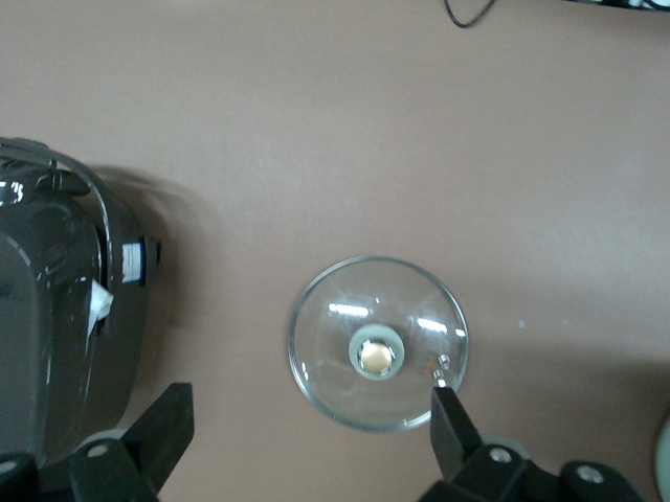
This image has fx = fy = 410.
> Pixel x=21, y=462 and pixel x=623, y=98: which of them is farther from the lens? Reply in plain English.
My answer is pixel x=623, y=98.
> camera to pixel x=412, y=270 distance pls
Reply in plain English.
The camera is 538 millimeters from pixel x=412, y=270.
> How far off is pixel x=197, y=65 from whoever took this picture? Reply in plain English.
The camera is 549 millimeters from pixel x=197, y=65.
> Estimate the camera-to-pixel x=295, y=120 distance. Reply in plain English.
Roughly 541 millimeters from the viewpoint.
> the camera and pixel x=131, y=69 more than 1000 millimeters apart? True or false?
false
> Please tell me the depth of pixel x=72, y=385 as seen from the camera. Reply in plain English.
Around 419 millimeters.
